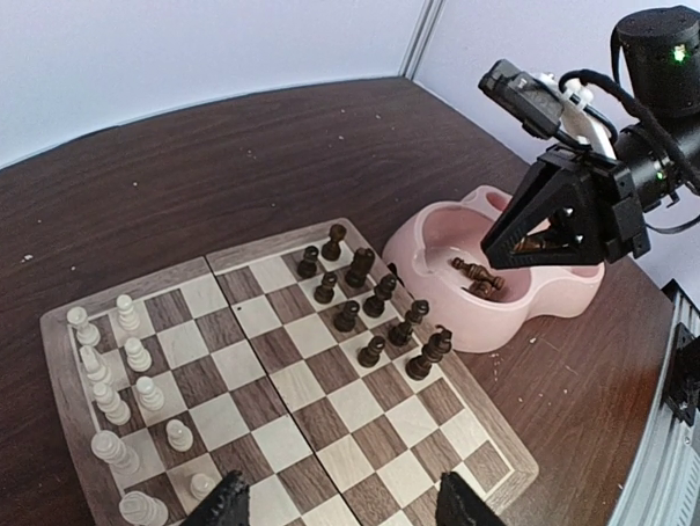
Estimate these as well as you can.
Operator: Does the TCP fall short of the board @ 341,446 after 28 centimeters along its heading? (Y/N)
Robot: N.
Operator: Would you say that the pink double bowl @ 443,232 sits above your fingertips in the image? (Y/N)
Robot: Y.
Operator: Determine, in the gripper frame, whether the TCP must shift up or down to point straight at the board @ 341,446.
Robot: Down.
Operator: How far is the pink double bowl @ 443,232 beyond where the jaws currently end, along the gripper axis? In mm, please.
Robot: About 330 millimeters.
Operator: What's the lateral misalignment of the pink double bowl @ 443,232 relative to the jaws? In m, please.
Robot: 0.106 meters to the right.
